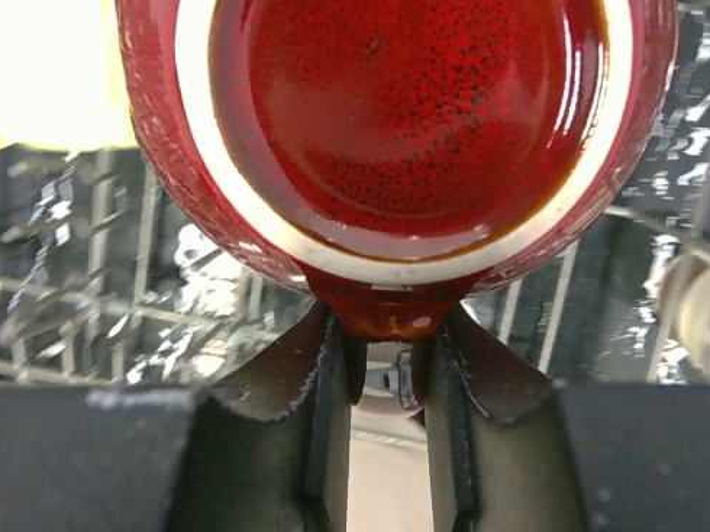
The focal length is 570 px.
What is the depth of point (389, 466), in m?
0.282
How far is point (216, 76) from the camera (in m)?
0.088
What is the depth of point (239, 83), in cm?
9.0
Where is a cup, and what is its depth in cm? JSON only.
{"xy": [400, 64], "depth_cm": 9.3}
